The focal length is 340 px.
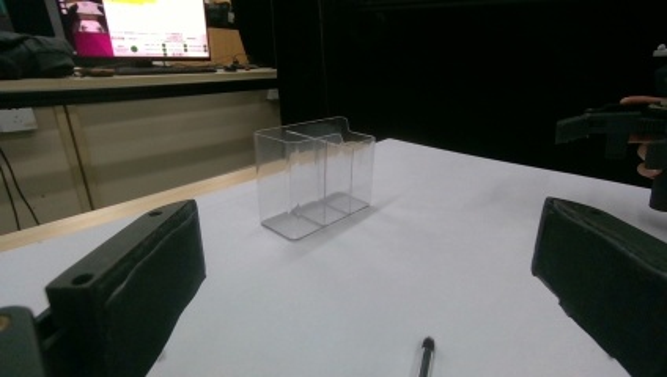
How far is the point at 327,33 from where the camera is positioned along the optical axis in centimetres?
124.7

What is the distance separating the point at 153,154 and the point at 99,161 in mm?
200

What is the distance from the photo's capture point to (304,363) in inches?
8.08

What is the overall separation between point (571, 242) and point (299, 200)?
0.269 metres

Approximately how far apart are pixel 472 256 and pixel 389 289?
0.098 metres

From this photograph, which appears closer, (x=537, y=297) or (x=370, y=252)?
(x=537, y=297)

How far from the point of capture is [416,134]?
1038 millimetres

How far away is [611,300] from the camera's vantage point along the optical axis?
0.202ft

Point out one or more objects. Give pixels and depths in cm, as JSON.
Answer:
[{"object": "box", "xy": [315, 175], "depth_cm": 33.0}]

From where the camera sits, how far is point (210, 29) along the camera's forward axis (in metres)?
1.882

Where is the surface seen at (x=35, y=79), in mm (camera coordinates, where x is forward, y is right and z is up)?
(1067, -939, 346)

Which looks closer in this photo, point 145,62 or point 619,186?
point 619,186

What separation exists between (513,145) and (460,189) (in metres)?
0.423

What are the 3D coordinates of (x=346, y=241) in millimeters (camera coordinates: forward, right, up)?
(340, 13, -52)

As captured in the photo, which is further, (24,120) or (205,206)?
(24,120)

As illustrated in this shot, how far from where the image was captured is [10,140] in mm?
1057

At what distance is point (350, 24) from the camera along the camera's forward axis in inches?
45.55

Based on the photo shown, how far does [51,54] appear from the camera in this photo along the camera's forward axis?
46.14 inches
